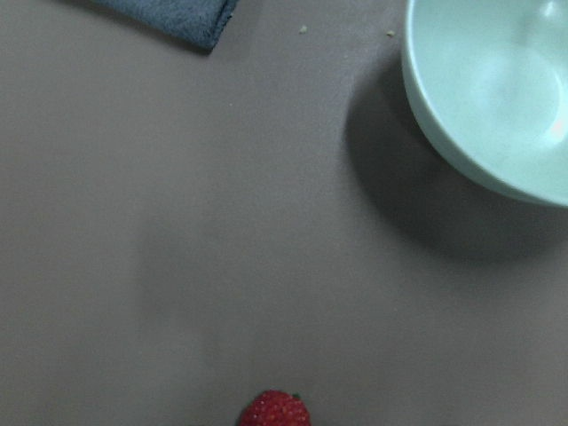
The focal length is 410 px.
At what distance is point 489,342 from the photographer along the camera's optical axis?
19.7cm

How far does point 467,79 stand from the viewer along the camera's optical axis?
207 mm

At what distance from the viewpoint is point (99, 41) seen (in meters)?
0.21

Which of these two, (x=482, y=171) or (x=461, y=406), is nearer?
(x=482, y=171)

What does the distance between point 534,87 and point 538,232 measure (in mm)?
74

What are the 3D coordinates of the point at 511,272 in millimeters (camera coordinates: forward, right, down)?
(201, 111, 30)

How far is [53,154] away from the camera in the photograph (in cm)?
20.7

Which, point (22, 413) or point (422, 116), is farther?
point (22, 413)

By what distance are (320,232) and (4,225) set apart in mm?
157

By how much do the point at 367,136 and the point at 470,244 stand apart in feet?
0.24

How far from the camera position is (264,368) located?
0.20 meters

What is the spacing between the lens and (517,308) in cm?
19.9

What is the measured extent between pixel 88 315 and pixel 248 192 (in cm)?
9.8

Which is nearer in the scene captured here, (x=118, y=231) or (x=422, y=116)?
(x=422, y=116)

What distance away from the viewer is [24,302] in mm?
199

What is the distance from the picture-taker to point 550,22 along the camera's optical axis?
0.21 m

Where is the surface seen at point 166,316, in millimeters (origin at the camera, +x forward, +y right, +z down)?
(198, -57, 51)

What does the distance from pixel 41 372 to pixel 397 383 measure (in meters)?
0.17

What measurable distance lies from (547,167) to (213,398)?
191 millimetres

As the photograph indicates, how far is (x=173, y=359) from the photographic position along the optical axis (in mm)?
196

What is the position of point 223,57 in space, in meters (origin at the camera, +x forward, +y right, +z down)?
(0.214, -0.032, -0.080)
